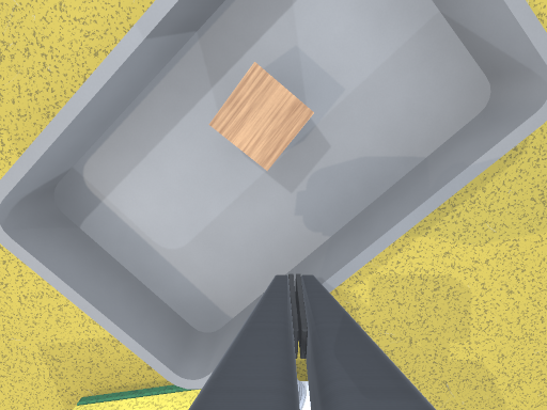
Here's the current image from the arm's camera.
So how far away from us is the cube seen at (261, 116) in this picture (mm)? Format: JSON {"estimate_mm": 140}
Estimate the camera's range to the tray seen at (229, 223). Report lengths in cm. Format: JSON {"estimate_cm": 18.8}
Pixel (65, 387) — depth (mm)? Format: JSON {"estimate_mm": 223}
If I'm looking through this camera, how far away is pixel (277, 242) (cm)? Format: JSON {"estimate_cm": 19.0}
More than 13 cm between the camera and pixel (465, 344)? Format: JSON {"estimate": true}
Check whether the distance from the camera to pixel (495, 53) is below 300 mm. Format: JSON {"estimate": true}
